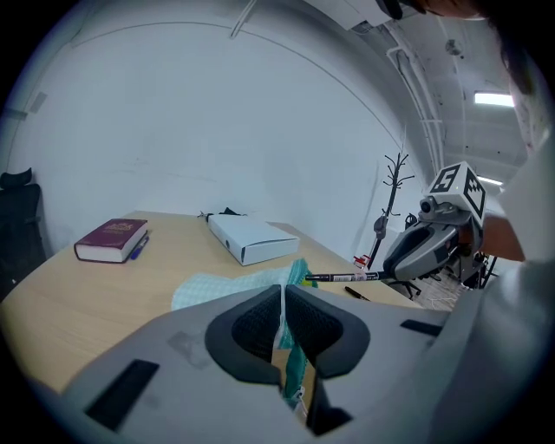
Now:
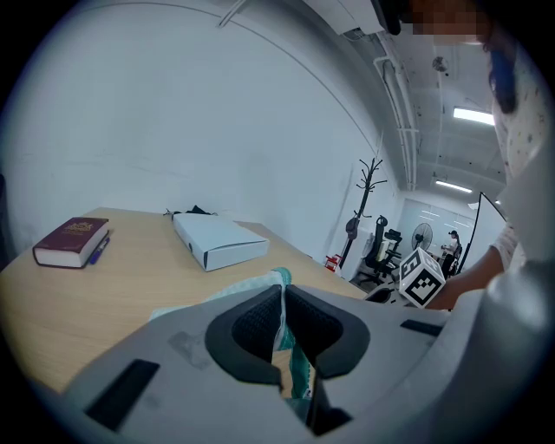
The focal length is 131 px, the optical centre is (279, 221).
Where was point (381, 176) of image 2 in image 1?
[409, 171]
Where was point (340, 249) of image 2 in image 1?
[368, 249]
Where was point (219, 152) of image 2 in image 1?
[247, 156]
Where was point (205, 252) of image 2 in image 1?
[243, 248]
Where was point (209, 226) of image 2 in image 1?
[242, 226]
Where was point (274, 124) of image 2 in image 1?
[297, 126]
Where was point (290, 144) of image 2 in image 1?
[313, 144]
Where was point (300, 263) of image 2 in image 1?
[329, 260]
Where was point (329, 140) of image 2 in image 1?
[352, 137]
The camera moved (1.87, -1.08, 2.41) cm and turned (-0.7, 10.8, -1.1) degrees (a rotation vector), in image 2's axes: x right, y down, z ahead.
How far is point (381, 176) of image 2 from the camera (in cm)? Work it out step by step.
Match in image 1: (409, 171)
Lens distortion: too large to triangulate
Estimated depth ≈ 206.7 cm
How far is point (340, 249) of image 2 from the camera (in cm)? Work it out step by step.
Match in image 1: (368, 249)
Lens distortion: too large to triangulate
Estimated depth ≈ 181.8 cm
